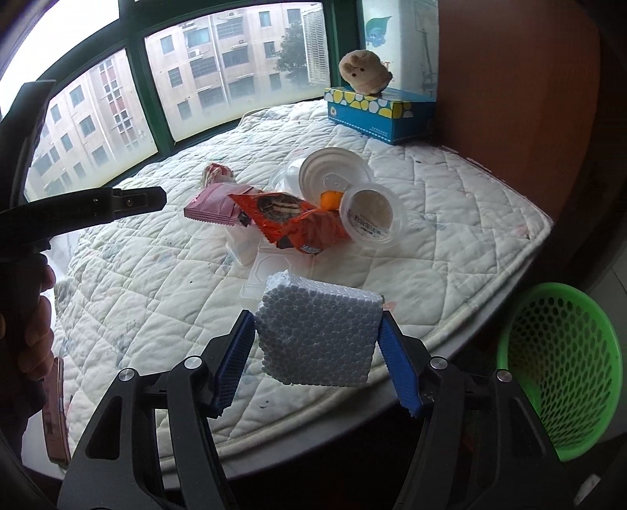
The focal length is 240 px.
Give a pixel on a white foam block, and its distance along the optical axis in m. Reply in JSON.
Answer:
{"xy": [317, 334], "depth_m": 0.115}

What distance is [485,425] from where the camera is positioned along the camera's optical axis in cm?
4.9

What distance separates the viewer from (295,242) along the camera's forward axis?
19.0cm

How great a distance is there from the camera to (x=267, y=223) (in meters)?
0.20

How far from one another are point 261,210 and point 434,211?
0.679 feet

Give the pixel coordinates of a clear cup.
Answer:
(372,216)

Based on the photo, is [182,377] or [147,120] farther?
[147,120]

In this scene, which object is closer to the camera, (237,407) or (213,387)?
(213,387)

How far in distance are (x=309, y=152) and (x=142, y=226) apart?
1.081ft

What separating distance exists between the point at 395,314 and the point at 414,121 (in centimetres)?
37.7

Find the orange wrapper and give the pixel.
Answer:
(290, 219)

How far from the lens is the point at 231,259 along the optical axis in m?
0.26

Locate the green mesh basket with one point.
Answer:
(560, 353)

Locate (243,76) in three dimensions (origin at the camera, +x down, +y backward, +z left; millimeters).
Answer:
(-541, -569, 218)

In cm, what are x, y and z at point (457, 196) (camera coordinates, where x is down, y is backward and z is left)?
(-8.0, -28.9, -19.7)

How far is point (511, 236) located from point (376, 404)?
0.25 metres

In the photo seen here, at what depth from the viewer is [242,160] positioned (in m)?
0.45

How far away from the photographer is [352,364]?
0.12 metres

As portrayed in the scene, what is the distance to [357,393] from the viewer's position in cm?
15.8

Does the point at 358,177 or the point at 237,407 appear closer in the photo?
the point at 237,407

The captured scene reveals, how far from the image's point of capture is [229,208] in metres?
0.23
